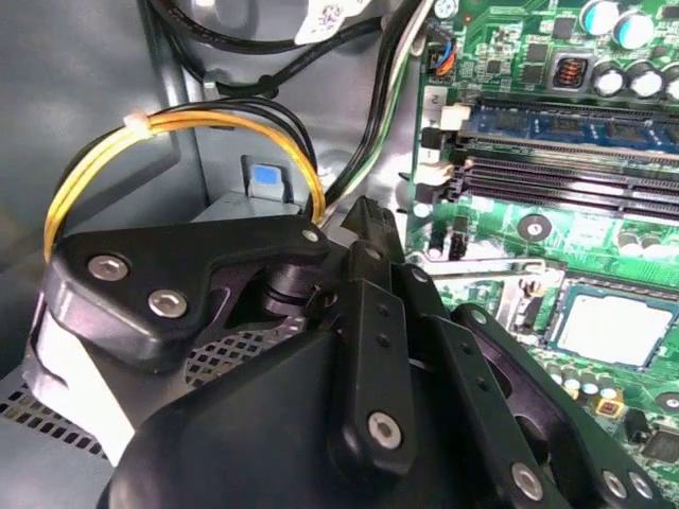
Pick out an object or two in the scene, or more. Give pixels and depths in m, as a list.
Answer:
- cpu (613,326): 0.161 m

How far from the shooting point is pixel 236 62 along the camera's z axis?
0.174 meters

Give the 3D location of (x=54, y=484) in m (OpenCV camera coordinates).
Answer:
(-0.066, 0.054, 0.097)

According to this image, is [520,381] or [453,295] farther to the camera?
[453,295]

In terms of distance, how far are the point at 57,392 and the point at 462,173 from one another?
0.423ft

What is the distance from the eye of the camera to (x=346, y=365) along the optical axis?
0.246 feet

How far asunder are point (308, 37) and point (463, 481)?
0.080 m

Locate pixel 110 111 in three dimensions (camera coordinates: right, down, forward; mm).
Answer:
(-85, -53, 156)

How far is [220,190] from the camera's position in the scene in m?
0.216

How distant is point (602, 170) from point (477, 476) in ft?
0.374

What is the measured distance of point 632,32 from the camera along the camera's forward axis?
0.111 m

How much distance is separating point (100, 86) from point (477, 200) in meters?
0.147

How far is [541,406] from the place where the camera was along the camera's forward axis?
95mm

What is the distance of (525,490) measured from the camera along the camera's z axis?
0.205 ft

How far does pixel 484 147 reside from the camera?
0.494 feet

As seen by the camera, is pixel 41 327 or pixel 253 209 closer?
pixel 41 327

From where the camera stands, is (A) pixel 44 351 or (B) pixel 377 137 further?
(B) pixel 377 137

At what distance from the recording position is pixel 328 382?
0.075 m
